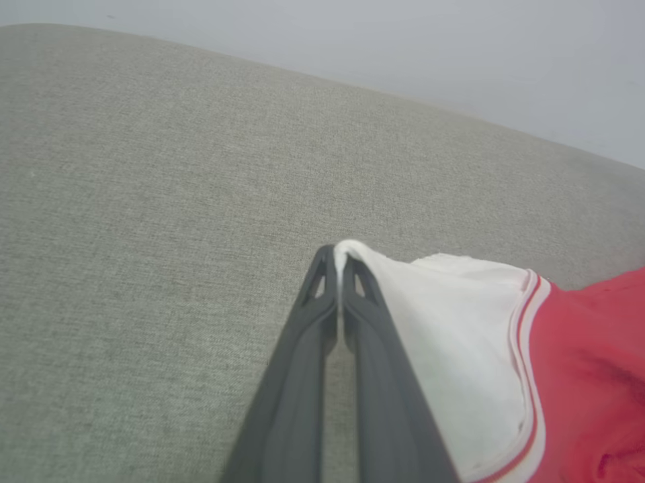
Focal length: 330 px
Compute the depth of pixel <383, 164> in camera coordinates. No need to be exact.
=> Roughly 11 inches.
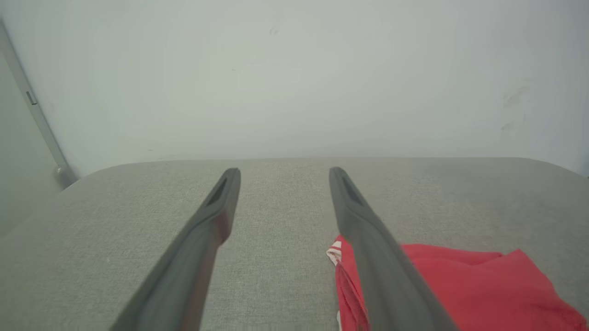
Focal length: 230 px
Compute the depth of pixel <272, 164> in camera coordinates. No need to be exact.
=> Roughly 18 inches.
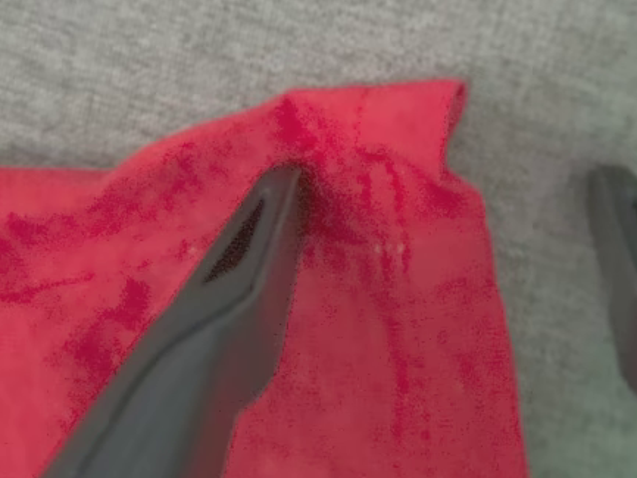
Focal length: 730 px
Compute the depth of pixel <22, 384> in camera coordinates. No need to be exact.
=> Roughly 5 inches.
